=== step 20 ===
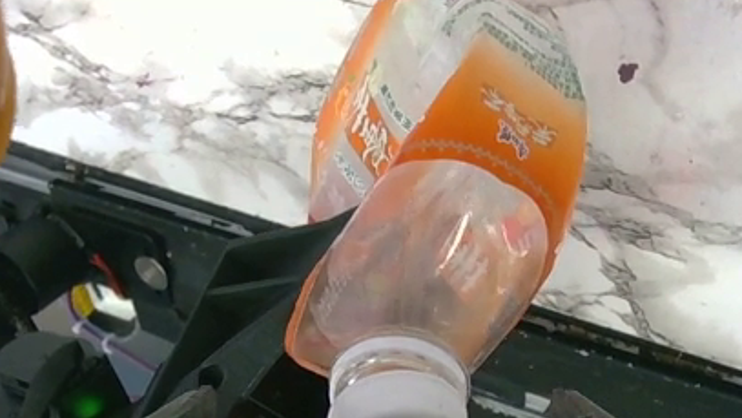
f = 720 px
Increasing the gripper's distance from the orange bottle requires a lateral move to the left.
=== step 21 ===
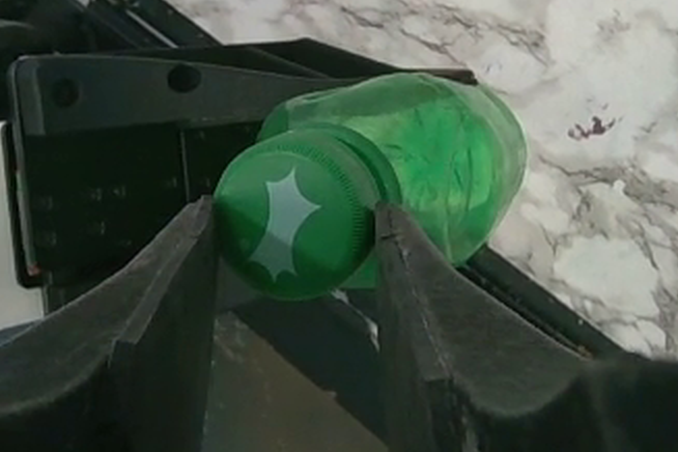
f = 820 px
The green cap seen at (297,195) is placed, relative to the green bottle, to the left in this shot.
